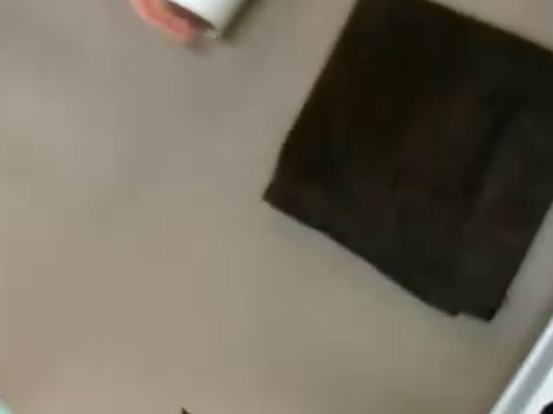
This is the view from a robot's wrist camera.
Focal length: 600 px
estimated width of the dark brown cloth	16.0 centimetres
